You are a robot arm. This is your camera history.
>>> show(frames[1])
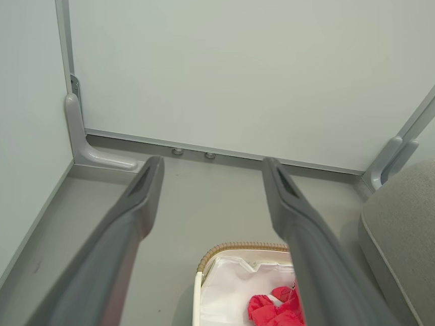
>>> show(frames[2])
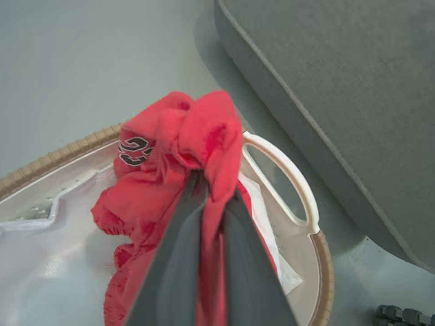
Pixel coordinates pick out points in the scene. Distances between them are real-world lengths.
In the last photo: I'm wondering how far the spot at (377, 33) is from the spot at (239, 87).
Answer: About 24.2 centimetres.
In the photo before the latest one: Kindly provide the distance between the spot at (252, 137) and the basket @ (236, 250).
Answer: It comes to 39.1 centimetres.
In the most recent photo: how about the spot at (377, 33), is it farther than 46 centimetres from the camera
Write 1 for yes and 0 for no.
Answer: 0
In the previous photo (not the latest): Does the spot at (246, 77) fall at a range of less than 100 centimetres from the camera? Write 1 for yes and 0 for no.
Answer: 1
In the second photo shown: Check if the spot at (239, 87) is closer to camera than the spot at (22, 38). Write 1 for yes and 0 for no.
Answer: 0
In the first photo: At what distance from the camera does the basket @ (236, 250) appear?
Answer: About 45.6 centimetres from the camera.
